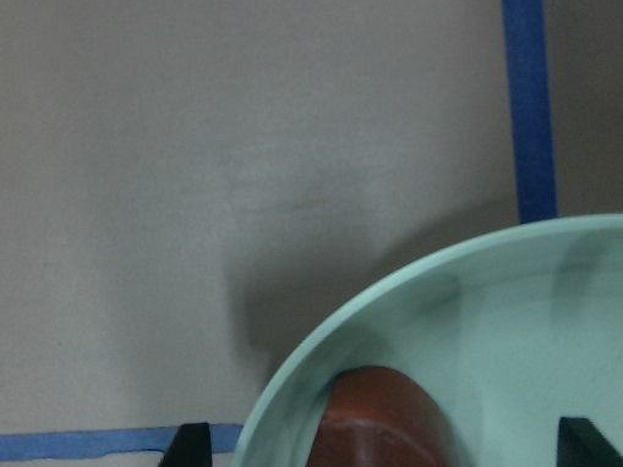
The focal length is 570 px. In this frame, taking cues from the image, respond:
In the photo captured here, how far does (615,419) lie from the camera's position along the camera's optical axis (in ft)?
0.494

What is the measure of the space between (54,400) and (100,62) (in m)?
0.108

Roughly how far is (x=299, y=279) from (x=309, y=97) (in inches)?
2.02

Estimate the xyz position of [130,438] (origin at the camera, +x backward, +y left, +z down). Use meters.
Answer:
(-0.186, 0.058, 0.066)

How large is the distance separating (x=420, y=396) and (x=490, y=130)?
7.2cm

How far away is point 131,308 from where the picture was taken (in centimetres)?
17.6

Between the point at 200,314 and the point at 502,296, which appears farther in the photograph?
the point at 200,314

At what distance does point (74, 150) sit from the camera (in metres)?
0.170

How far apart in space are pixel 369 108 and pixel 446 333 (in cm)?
6.4

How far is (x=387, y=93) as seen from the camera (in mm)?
150

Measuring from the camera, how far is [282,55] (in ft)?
0.503

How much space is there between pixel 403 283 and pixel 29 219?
0.117m

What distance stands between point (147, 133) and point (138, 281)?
4.5 cm

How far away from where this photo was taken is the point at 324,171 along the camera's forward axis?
0.157 metres

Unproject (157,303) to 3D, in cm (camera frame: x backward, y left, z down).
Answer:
(-17.5, 4.7, 2.1)

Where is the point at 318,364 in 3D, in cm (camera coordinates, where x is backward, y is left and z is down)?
(-14.7, -0.2, 3.4)

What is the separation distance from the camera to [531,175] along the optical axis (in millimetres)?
147

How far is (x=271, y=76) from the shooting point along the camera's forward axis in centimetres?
15.5

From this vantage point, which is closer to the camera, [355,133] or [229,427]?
[355,133]

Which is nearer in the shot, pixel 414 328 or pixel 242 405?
pixel 414 328

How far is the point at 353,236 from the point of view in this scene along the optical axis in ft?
0.521
